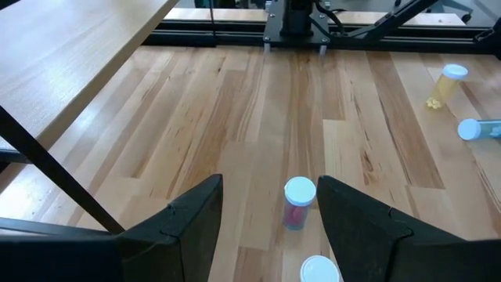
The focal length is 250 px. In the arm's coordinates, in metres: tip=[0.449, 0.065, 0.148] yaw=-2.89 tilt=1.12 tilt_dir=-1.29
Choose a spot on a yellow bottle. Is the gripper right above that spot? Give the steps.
Yellow bottle: at (455, 71)
Spot straight below the gripper: below the picture
Error right in the picture ≈ 0.247 m
Error up in the picture ≈ 0.232 m
Picture right, in the arm's axes = (cos(yaw), sin(yaw)) = (cos(-2.89), sin(-2.89)) = (-0.969, -0.249)
Picture up, in the arm's axes = (-sin(yaw), cos(yaw)) = (0.249, -0.969)
Move = error right * picture right + error up * picture up = 0.247 * (-0.969, -0.249) + 0.232 * (0.249, -0.969) = (-0.182, -0.286) m
New position = tip + move = (0.449, 0.065) + (-0.182, -0.286) = (0.267, -0.221) m
Distance to move = sqrt((-0.182)^2 + (-0.286)^2) = 0.339 m
Lined up (within 0.02 m)? 0.339 >= 0.02, so no
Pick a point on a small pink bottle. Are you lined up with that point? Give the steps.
Small pink bottle: at (300, 188)
Spot straight below the gripper: below the picture
Error right in the picture ≈ 0.025 m
Error up in the picture ≈ 0.063 m
Picture right, in the arm's axes = (cos(yaw), sin(yaw)) = (cos(-2.89), sin(-2.89)) = (-0.969, -0.249)
Picture up, in the arm's axes = (-sin(yaw), cos(yaw)) = (0.249, -0.969)
Move = error right * picture right + error up * picture up = 0.025 * (-0.969, -0.249) + 0.063 * (0.249, -0.969) = (-0.009, -0.067) m
New position = tip + move = (0.449, 0.065) + (-0.009, -0.067) = (0.440, -0.002) m
Distance to move = sqrt((-0.009)^2 + (-0.067)^2) = 0.068 m
Lined up (within 0.02 m)? 0.068 >= 0.02, so no
